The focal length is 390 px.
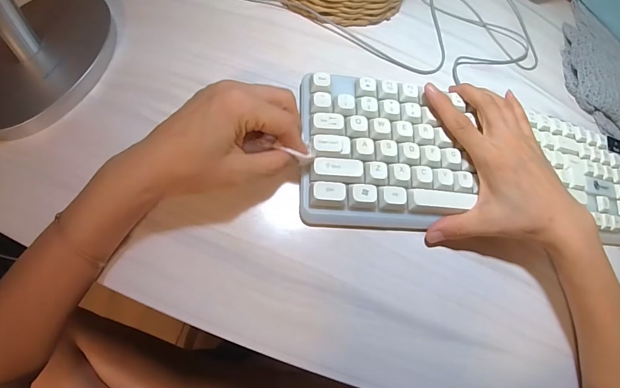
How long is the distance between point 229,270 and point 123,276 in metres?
0.08

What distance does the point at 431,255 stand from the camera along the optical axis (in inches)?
11.58

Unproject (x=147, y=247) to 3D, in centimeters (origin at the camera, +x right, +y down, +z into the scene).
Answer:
(-12.0, 3.6, 26.5)

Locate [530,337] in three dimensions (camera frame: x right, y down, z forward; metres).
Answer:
(0.196, 0.117, 0.282)

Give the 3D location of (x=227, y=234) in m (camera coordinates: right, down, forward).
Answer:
(-0.060, 0.029, 0.278)

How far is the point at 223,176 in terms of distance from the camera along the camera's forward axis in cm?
23.7

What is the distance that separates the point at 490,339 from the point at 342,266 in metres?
0.14

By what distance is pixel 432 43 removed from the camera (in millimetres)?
373

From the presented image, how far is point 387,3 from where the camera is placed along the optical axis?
0.35 meters

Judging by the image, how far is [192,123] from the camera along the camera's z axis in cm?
22.8

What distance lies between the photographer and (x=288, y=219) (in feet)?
0.94

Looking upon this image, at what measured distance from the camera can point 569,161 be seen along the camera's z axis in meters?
0.33

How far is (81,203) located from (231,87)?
12.2 cm

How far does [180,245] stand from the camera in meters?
0.27

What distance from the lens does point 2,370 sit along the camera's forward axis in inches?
7.05
